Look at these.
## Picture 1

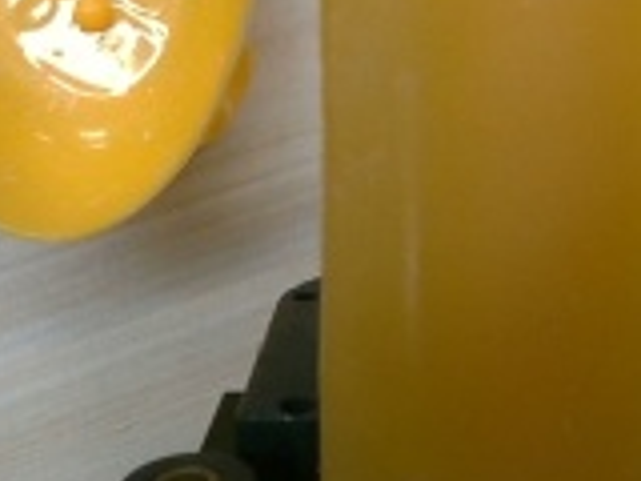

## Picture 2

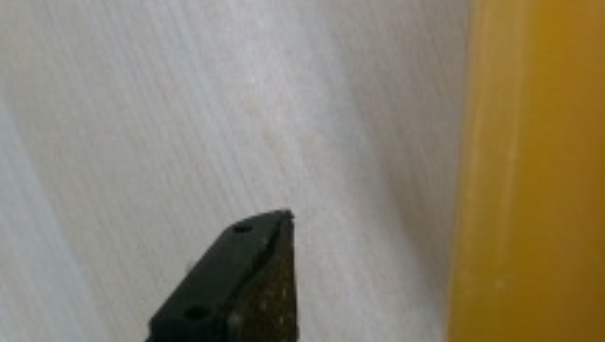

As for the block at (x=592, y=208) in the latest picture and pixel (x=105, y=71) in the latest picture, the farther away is pixel (x=105, y=71) in the latest picture.
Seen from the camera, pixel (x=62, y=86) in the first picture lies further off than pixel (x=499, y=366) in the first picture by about 106mm.
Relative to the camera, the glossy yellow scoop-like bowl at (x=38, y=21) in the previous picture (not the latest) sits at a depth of 169mm.
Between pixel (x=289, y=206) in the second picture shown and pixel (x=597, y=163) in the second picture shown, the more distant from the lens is pixel (x=289, y=206) in the second picture shown.
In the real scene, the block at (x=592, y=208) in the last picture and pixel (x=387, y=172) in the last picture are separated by 75mm, point to point.
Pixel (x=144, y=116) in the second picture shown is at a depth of 159mm.
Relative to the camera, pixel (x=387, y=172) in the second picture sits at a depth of 144mm.
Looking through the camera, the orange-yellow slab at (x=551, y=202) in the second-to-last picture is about 59mm away.
